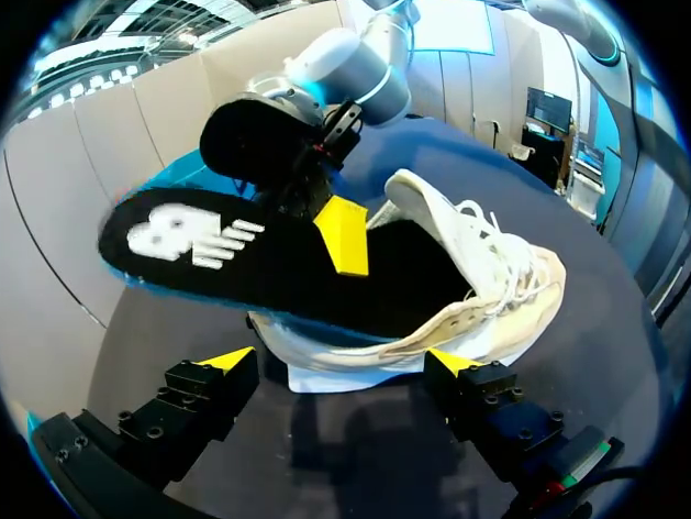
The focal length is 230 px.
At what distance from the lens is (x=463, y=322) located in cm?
11.9

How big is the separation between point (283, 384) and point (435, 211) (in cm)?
18.8

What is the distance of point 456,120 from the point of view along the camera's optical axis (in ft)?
5.680

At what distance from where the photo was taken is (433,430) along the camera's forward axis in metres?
0.136

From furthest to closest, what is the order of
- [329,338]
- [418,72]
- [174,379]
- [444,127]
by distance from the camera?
1. [418,72]
2. [444,127]
3. [329,338]
4. [174,379]

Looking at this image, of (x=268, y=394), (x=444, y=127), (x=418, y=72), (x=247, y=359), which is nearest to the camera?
(x=247, y=359)

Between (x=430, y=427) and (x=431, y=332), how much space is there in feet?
0.316

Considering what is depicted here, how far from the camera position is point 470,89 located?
147.6 centimetres

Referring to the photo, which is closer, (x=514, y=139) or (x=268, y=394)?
(x=268, y=394)

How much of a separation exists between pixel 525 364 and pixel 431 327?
142 mm

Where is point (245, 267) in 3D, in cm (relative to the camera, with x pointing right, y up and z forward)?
(-3.9, -0.3, 8.5)

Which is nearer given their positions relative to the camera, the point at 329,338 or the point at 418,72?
the point at 329,338

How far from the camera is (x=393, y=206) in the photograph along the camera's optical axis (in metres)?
0.154

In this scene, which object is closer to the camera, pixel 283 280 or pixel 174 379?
pixel 174 379

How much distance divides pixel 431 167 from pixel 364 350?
44.4 centimetres

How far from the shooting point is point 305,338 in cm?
12.6

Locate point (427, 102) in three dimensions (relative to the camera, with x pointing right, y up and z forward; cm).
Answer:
(75.3, 142.6, 167.1)

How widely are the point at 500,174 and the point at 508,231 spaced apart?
21.6cm

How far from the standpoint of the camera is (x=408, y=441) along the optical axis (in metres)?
0.134

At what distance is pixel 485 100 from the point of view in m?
1.512

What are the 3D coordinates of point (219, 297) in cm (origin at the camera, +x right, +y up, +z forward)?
(-4.7, -1.4, 7.7)

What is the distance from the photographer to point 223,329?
9.44 inches

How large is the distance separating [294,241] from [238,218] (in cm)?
2.7
